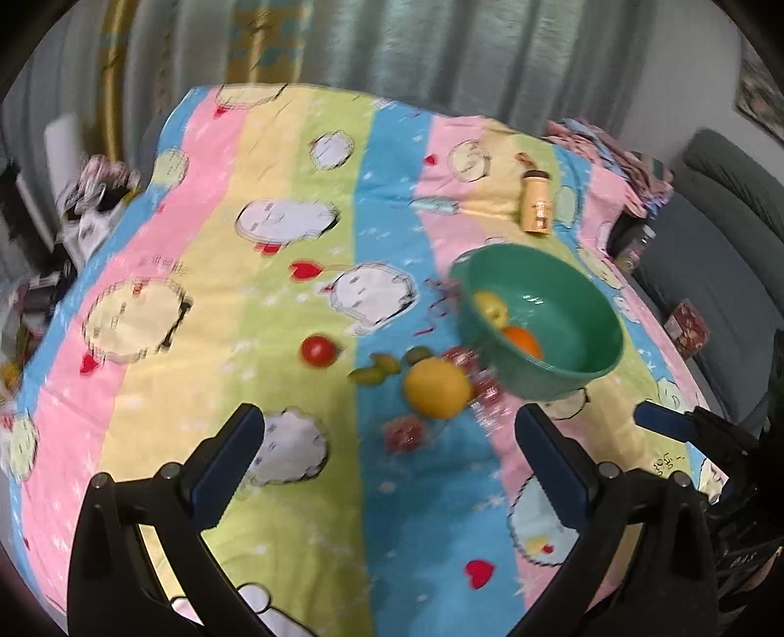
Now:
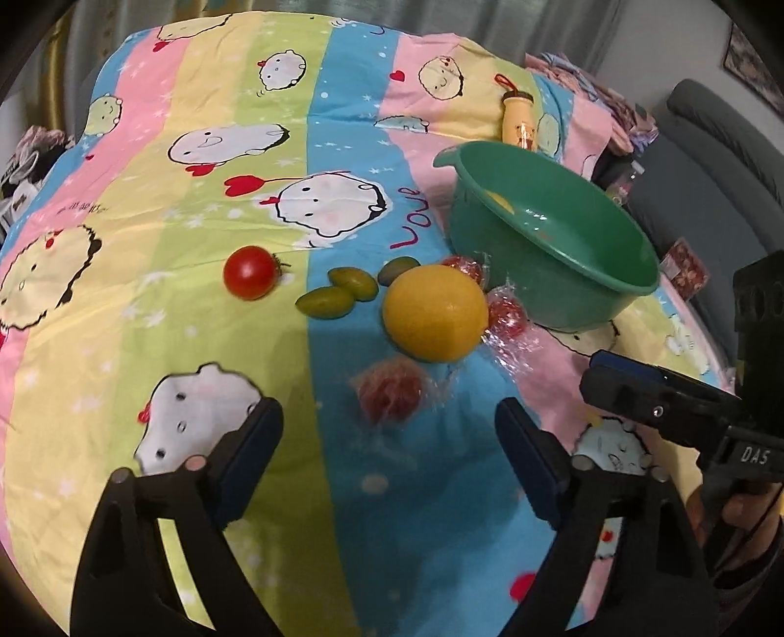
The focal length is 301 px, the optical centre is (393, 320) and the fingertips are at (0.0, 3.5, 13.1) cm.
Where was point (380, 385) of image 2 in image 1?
[398, 430]
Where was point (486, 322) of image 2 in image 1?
[471, 395]
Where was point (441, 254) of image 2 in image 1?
[450, 340]
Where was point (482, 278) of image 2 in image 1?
[473, 364]
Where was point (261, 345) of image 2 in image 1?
[325, 399]
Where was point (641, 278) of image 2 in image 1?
[605, 361]
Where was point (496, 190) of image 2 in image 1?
[499, 287]
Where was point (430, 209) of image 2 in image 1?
[447, 300]
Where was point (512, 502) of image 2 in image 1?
[473, 511]
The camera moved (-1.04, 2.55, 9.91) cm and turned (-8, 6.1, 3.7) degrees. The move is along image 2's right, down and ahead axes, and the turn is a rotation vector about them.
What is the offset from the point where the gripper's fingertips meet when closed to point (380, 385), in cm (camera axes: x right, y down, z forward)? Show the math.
In image 1: (398, 430)
Lens distortion: small
With the camera's turn undone = (398, 430) rotated by (8, -6.1, -3.7) degrees = (372, 385)
Parallax in x = 372 − 380 = -8 px, too small to triangulate
Depth by eye ≈ 12.9 cm
Right of the camera = (x − centre x) × depth / focal length = (380 − 393) × 12.9 / 301 = -0.6 cm
Down from the camera = (y − centre y) × depth / focal length = (385 − 320) × 12.9 / 301 = 2.8 cm
Offset = (right, down, depth) − fingertips = (-0.6, 2.8, 12.9) − (0.0, 3.5, 13.1) = (-0.6, -0.7, -0.2) cm
Between the fingers? yes
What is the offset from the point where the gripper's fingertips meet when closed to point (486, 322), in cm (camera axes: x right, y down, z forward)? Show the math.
In image 1: (471, 395)
Lens distortion: small
With the camera's turn undone = (471, 395) rotated by (8, -6.1, -3.7) degrees = (439, 347)
Parallax in x = 439 − 486 = -47 px
Pixels from centre = 439 − 393 = 46 px
Depth = (focal length × move right − pixels from centre × move ahead) / parallax = (301 × (-1.04) − 46 × 9.91) / (-47) = (-313.04 − 455.86) / (-47) = -768.9 / (-47) = 16.4 cm
Right of the camera = (x − centre x) × depth / focal length = (486 − 393) × 16.4 / 301 = 5.1 cm
Down from the camera = (y − centre y) × depth / focal length = (322 − 320) × 16.4 / 301 = 0.1 cm
Offset = (right, down, depth) − fingertips = (5.1, 0.1, 16.4) − (0.0, 3.5, 13.1) = (5.1, -3.4, 3.3) cm
Between the fingers? no
